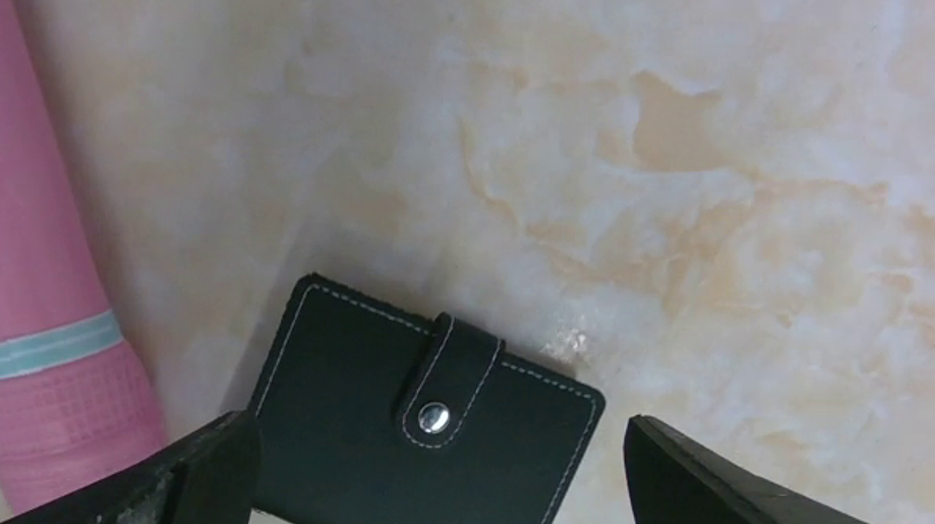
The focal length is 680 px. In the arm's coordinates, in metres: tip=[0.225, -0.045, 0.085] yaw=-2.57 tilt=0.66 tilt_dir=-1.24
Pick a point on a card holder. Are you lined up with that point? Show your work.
Card holder: at (428, 432)
Going straight down, the gripper lands at: (404, 370)
Gap right in the image ≈ 0.007 m
Gap up in the image ≈ -0.019 m
Image right, in the arm's axes = (cos(yaw), sin(yaw)) = (cos(-2.57), sin(-2.57)) = (-0.841, -0.541)
Image up, in the arm's axes = (-sin(yaw), cos(yaw)) = (0.541, -0.841)
Move = gap right × image right + gap up × image up = 0.007 × (-0.841, -0.541) + (-0.019) × (0.541, -0.841) = (-0.016, 0.012) m
Goal = tip + move = (0.225, -0.045) + (-0.016, 0.012) = (0.209, -0.033) m
Length of the move = √((-0.016)² + 0.012²) = 0.02000 m
Lined up (within 0.02 m)? 0.02000 ≥ 0.02, so no
